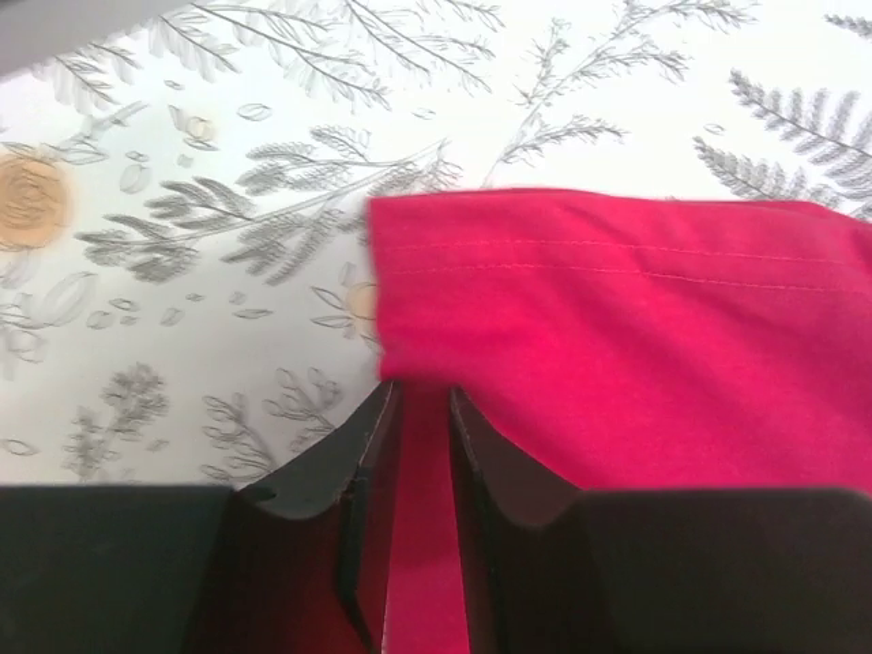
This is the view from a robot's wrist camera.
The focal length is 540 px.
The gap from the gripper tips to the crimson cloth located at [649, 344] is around 6.5 centimetres.
